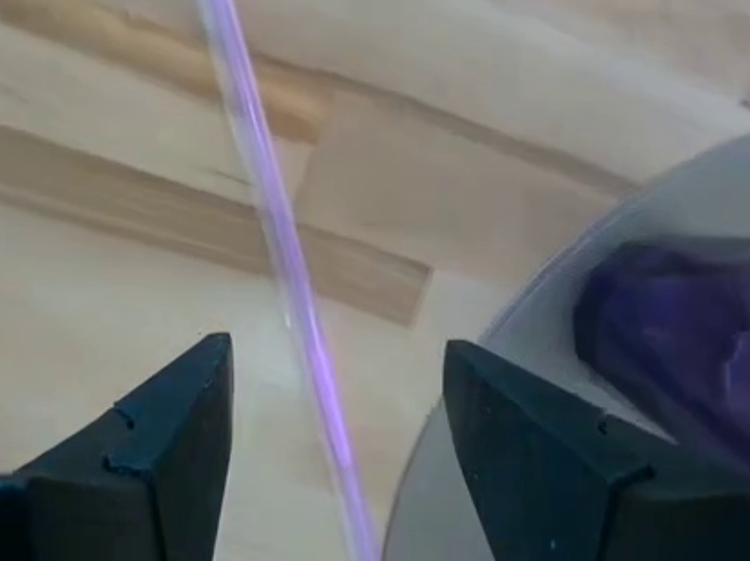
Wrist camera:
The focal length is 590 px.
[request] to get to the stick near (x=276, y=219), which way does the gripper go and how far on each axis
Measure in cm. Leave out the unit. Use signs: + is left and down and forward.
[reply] [1.6, -0.4, 8.3]
